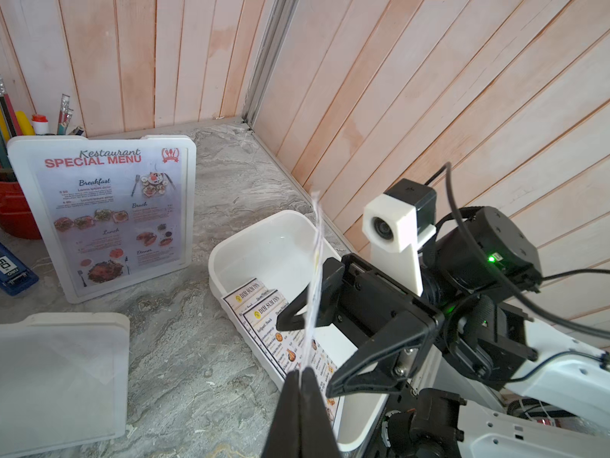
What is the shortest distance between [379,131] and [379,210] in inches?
18.71

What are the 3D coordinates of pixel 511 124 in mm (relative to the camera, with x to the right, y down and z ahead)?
(367, -174, 468)

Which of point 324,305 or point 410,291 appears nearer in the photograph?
point 410,291

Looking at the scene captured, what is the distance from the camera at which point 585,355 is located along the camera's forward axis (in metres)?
0.244

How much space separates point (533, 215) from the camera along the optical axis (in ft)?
1.625

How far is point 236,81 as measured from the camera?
0.678 m

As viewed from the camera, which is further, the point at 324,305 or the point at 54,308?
the point at 54,308

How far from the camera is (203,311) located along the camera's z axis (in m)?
0.419

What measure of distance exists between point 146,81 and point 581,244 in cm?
87.1

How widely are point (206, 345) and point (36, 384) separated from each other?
0.214m

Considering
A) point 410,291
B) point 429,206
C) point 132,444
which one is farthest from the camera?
point 132,444

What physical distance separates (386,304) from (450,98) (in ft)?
1.531

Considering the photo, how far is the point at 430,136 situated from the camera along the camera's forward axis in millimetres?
544

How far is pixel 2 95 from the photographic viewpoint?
279 mm

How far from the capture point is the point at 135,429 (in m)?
0.310

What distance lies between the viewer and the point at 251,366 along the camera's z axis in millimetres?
409

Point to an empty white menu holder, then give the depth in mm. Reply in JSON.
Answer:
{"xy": [31, 380], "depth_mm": 191}

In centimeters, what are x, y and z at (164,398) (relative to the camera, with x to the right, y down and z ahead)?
(-19.0, 21.4, 33.8)
